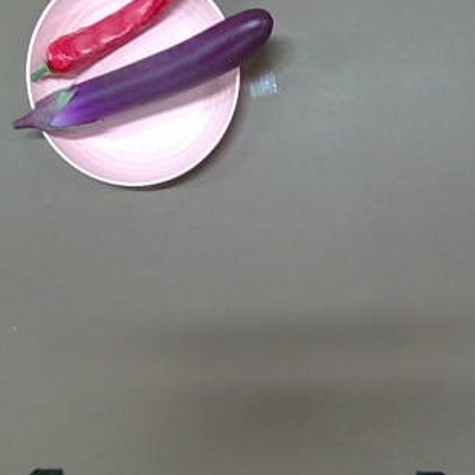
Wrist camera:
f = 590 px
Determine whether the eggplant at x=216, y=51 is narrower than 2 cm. No.
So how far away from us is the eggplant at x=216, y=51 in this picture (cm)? 50.2 cm.
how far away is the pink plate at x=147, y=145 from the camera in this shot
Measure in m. 0.558 m.
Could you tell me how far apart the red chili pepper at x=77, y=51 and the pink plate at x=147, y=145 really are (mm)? 102 mm.
